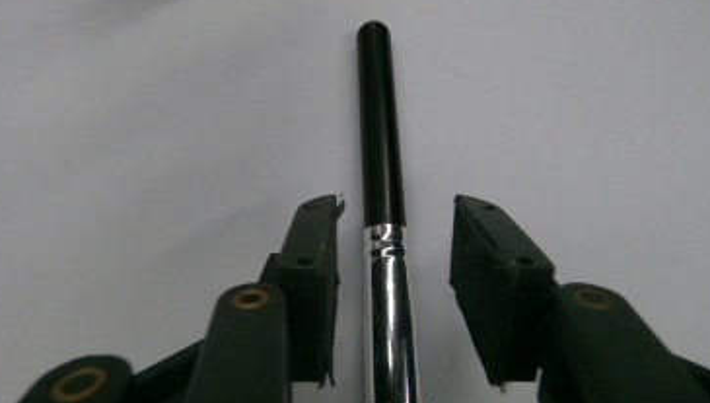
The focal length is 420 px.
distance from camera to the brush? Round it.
about 11 cm
